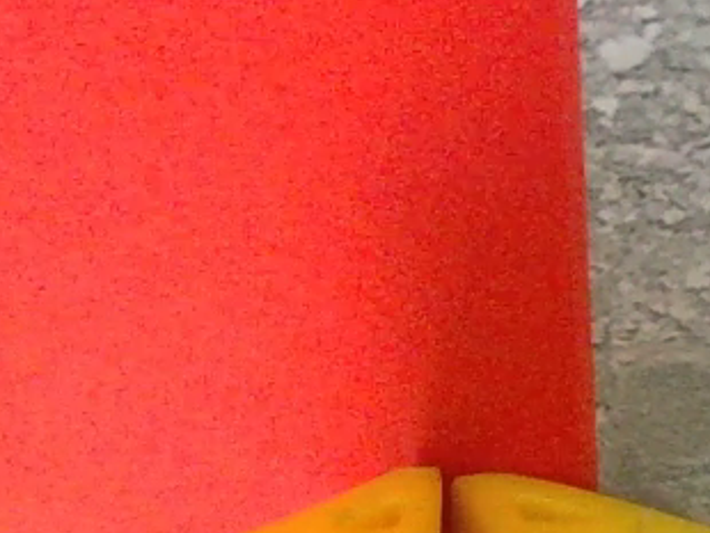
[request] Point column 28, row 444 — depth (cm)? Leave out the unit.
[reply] 12.4
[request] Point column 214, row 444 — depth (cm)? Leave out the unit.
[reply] 10.6
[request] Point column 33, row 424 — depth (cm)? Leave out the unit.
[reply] 12.1
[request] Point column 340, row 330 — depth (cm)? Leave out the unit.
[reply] 8.8
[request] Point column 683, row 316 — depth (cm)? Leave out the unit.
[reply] 7.1
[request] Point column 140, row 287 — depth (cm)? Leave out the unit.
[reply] 9.9
